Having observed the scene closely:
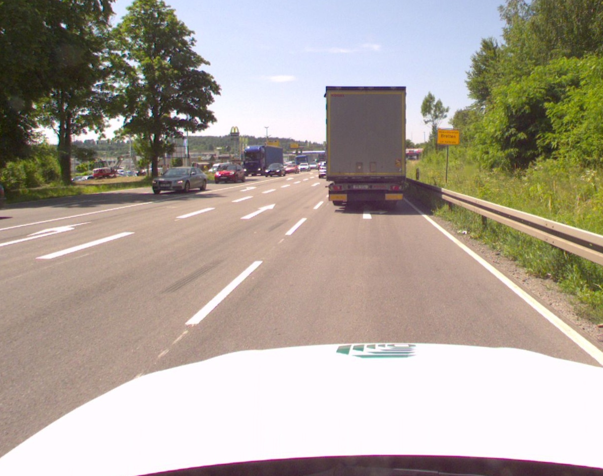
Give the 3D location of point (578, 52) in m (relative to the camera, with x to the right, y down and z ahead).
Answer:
(14.82, -9.64, 23.23)

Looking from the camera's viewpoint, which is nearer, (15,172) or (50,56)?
(50,56)

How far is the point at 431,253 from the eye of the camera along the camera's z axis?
8.21m

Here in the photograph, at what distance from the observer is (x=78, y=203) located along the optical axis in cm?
2230

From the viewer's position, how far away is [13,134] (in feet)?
89.9

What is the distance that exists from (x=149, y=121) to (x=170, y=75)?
5.01 m

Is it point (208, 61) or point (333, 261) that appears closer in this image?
point (333, 261)

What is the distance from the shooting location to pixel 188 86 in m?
46.8

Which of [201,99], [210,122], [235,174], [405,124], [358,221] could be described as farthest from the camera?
[210,122]

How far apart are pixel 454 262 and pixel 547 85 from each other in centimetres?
1528

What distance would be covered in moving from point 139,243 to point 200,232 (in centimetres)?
167

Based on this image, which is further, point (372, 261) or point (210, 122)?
point (210, 122)

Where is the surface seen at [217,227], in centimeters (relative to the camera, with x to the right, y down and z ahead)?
(-194, -31, 1242)

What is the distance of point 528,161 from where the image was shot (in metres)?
19.5

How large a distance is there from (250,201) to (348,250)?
12767 millimetres

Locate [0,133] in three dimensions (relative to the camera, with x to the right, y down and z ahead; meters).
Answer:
(-15.57, -5.59, 27.66)

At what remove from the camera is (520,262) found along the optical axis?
711cm

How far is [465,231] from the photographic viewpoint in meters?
10.7

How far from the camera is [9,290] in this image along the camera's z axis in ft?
22.0

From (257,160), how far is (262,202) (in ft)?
146

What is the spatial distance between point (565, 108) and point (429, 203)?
19.2 ft

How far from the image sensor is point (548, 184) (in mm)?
15006

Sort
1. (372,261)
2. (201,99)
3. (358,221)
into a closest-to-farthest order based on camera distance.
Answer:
(372,261)
(358,221)
(201,99)
